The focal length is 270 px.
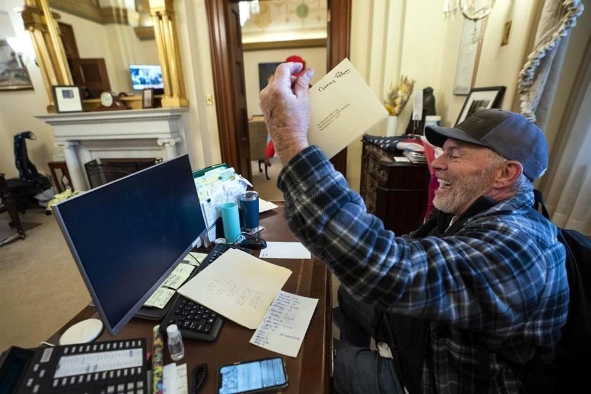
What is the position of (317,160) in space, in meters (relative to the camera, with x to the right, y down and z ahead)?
(0.04, -0.07, 0.53)

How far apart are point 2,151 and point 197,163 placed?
9.79 ft

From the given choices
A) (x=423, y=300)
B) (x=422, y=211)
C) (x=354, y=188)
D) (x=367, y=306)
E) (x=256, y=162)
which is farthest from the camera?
(x=256, y=162)

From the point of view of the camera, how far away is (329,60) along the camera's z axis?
2.61 meters

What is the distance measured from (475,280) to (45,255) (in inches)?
130

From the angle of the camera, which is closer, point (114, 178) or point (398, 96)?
point (398, 96)

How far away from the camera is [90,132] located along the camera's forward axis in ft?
9.64

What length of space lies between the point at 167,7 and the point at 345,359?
3.14m

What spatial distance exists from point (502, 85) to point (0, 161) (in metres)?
5.83

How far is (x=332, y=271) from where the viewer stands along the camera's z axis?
0.52 m

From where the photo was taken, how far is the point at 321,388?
1.71 feet

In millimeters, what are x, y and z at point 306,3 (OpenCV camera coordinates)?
(201, -3614, 4965)

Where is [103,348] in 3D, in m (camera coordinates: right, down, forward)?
(-0.36, 0.28, 0.50)

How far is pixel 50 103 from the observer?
10.2ft

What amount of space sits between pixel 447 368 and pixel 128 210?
32.6 inches

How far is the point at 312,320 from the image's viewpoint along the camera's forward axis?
68 centimetres

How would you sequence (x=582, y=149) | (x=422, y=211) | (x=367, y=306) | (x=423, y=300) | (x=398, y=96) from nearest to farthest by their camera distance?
1. (x=423, y=300)
2. (x=367, y=306)
3. (x=582, y=149)
4. (x=422, y=211)
5. (x=398, y=96)

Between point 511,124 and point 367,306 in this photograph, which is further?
point 367,306

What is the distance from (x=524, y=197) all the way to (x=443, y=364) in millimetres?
462

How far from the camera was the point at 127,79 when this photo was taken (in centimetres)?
315

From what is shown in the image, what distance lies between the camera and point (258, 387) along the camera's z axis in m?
0.51

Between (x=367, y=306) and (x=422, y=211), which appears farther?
(x=422, y=211)

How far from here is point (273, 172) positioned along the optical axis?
16.1 ft
